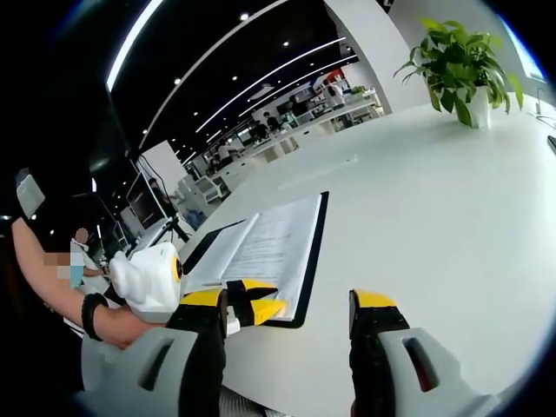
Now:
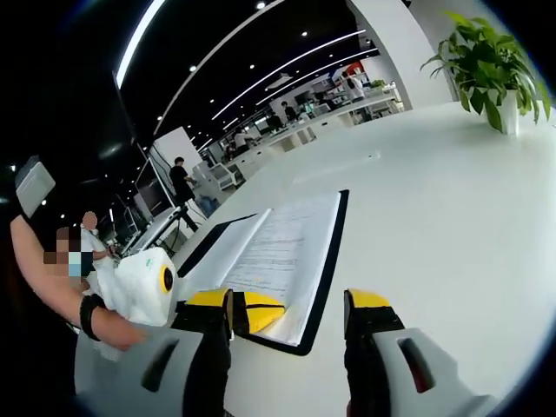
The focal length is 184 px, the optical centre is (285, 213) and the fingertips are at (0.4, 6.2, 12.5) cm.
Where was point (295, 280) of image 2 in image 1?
[285, 268]
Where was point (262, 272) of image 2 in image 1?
[256, 265]
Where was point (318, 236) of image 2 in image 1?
[303, 232]
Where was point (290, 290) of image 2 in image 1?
[281, 277]
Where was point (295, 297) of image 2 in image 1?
[286, 282]
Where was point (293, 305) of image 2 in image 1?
[285, 288]
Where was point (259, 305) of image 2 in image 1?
[256, 289]
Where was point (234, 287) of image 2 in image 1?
[232, 280]
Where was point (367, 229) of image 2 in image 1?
[346, 223]
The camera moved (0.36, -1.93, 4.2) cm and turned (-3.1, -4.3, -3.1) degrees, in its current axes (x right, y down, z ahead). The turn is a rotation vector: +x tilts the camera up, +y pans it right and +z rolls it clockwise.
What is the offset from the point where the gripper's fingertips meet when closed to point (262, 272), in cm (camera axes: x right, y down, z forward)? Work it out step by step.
Same point in image 1: (256, 265)
Lens distortion: small
With the camera's turn undone = (256, 265) rotated by (3.1, 4.3, 3.1) degrees = (268, 253)
Disparity in y = 253 - 272 = -19 px
Pixels from centre = 253 - 213 = 40 px
Depth = (focal length · move down - pixels from centre · move ahead) / disparity = (184 · (-1.93) - 40 · 4.2) / (-19) = (-355.12 - 168) / (-19) = -523.12 / (-19) = 27.5 cm
Right of the camera ≈ -3.5 cm
Down from the camera ≈ 9.3 cm
From the fingertips = (right, down, depth) - fingertips = (-3.5, 9.3, 27.5) - (0.4, 6.2, 12.5) = (-3.9, 3.1, 15.0) cm
Between the fingers? no
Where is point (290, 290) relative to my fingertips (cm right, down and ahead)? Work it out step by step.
Same point in image 1: (281, 277)
Lens distortion: too large to triangulate
Depth by eye ≈ 21.8 cm
Right of the camera ≈ 0.7 cm
Down from the camera ≈ 9.8 cm
From the fingertips = (right, down, depth) - fingertips = (0.7, 9.8, 21.8) - (0.4, 6.2, 12.5) = (0.3, 3.6, 9.3) cm
Between the fingers? no
